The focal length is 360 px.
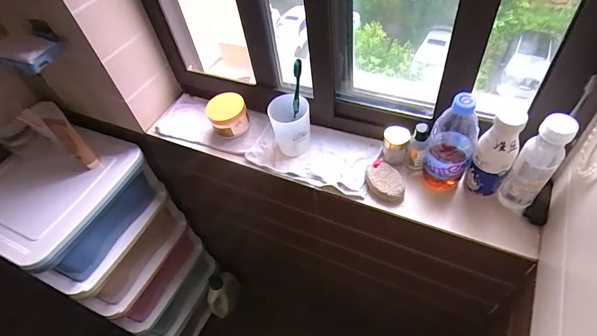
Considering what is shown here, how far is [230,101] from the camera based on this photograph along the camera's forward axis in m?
0.78

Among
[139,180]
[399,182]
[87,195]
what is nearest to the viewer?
[399,182]

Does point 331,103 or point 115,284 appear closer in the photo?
point 331,103

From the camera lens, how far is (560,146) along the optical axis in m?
0.49

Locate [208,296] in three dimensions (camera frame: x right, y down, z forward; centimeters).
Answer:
(-33.1, 47.0, 130.8)

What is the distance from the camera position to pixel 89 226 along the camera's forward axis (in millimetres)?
800

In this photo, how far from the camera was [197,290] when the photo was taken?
4.263 feet

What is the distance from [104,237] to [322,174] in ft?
1.81

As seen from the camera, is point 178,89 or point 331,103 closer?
point 331,103

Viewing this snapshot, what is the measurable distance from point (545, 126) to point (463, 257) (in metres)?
0.31

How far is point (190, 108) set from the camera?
0.88m

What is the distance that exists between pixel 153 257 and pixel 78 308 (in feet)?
1.50

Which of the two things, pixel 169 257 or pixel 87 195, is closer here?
pixel 87 195

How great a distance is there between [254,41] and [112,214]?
20.97 inches

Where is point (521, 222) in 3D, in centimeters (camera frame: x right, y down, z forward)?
(38.1, 9.4, 61.1)

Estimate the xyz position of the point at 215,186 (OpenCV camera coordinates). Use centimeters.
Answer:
(-22.2, 5.1, 96.1)

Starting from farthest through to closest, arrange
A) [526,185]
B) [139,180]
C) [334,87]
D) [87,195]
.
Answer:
[139,180], [87,195], [334,87], [526,185]

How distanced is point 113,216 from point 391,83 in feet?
2.71

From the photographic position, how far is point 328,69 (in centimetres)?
70.4

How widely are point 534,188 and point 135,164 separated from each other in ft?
2.71

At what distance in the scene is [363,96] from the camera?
2.364ft

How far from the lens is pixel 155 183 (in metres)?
0.98

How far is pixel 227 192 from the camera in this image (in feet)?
3.16
